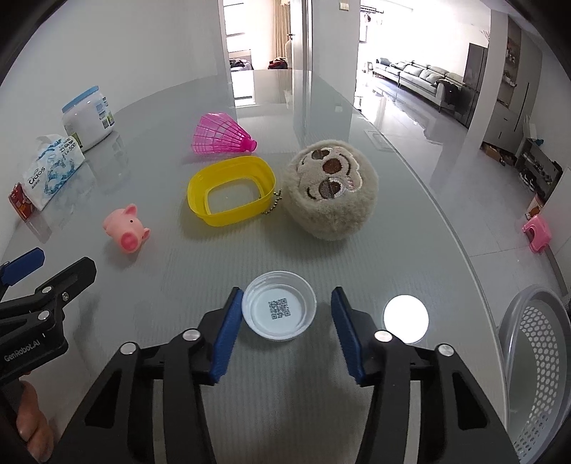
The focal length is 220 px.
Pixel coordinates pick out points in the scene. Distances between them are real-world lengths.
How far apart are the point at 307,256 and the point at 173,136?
0.310m

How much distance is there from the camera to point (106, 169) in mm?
263

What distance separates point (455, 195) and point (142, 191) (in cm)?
194.0

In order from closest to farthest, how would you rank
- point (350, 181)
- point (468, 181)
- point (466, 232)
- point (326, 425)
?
point (326, 425), point (350, 181), point (466, 232), point (468, 181)

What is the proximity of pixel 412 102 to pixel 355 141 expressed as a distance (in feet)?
14.159

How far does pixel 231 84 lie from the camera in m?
0.525

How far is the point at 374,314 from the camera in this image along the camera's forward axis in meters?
0.123

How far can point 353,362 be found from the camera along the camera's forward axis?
7.1 cm

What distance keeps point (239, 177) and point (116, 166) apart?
0.247m

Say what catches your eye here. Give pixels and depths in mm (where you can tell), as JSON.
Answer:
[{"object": "grey glass table", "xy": [249, 392]}, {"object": "plush sloth ball", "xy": [333, 193], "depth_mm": 130}, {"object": "grey mesh waste basket", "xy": [535, 374]}, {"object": "white plastic lid", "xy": [279, 310], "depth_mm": 118}, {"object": "pink plastic shuttlecock", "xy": [223, 135], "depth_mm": 217}]

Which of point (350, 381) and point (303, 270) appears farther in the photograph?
point (303, 270)

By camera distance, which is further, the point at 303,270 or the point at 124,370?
the point at 303,270

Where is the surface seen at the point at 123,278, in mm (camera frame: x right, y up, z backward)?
(-132, -28, -141)

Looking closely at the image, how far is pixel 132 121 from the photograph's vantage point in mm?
423

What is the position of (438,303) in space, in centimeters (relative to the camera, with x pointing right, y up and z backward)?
(10.7, -4.2, -12.3)

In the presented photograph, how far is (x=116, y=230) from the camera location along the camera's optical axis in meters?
0.131

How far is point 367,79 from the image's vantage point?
3826mm

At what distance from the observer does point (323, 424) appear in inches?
3.35
